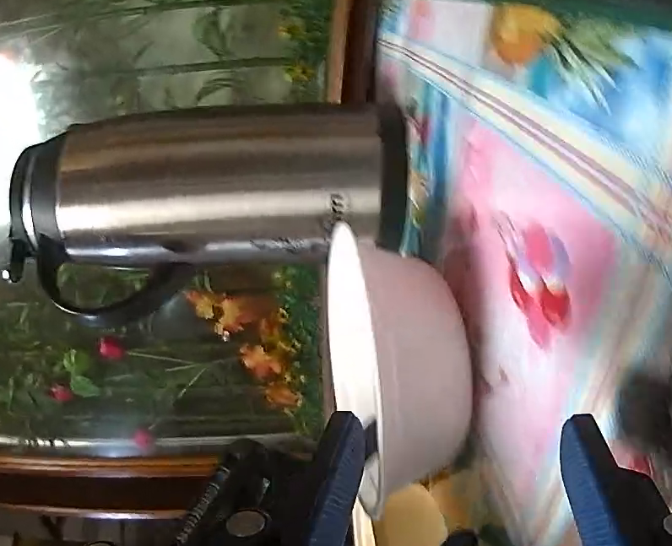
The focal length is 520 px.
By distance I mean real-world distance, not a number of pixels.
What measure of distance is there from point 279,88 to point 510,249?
3.411 ft

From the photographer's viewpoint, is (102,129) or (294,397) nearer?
(102,129)

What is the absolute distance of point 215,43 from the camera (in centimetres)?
106.7

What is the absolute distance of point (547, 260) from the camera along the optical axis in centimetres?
16.0

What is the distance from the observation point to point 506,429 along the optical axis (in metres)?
0.191

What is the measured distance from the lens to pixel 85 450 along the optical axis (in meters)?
1.538

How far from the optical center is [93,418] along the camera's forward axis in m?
1.485

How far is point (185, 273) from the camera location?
36.2cm

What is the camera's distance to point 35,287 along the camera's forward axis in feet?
4.047

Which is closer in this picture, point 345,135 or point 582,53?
point 582,53

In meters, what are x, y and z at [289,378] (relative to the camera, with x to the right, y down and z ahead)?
(-0.136, 0.295, 1.463)

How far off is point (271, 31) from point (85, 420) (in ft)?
4.089

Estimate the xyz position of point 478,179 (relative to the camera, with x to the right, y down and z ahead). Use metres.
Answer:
(0.060, -0.041, 0.217)

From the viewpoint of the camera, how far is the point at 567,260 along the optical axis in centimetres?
14.7

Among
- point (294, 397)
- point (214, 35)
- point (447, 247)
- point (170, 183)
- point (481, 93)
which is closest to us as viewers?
point (481, 93)

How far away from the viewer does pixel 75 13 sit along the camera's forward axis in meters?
0.980

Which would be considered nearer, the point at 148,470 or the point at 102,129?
the point at 102,129

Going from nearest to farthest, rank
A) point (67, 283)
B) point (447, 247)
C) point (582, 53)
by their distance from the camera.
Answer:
point (582, 53)
point (447, 247)
point (67, 283)

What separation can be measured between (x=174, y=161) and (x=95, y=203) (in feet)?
0.209

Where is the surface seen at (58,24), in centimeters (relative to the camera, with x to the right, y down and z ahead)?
(-67.5, -56.4, 98.4)

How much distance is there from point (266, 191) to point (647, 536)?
0.305 meters

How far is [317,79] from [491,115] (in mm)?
961

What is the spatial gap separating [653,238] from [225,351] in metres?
1.386
